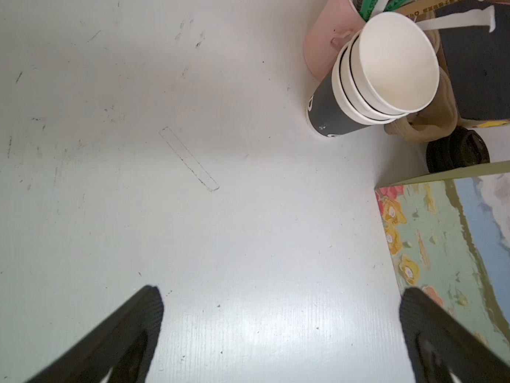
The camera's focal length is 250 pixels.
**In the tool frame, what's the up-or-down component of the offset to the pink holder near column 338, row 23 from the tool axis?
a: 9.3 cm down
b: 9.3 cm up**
b

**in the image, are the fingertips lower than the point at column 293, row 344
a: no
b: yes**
a

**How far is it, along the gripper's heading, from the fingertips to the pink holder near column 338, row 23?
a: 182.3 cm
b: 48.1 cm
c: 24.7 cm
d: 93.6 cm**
c

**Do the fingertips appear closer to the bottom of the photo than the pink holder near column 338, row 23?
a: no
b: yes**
b

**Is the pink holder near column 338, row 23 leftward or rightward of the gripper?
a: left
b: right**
b

